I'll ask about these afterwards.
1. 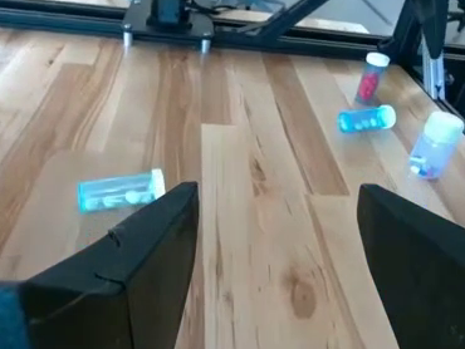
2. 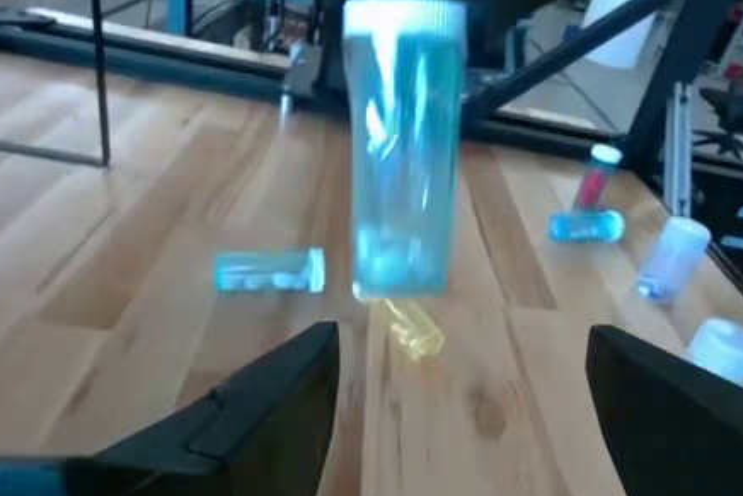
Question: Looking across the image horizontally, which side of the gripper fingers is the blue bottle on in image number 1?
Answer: Right

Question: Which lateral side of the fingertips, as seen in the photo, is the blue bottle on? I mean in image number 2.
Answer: Right

